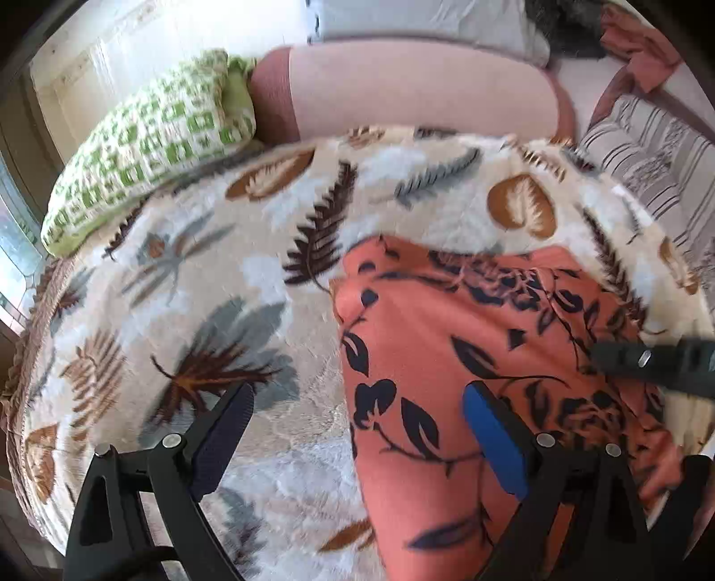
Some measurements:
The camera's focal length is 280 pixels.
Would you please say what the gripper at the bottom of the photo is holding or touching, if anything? Its jaws are open and not gripping anything, though one of them is in front of the orange floral cloth and may be touching it.
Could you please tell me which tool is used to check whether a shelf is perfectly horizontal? A spirit level
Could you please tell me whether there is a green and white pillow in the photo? Yes, there is a green and white pillow.
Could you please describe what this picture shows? A black gripper is in front of an orange cloth with a dark floral print, which lies over a cream leaf-patterned blanket with cushions around it.
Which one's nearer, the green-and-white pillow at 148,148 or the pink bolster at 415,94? green-and-white pillow
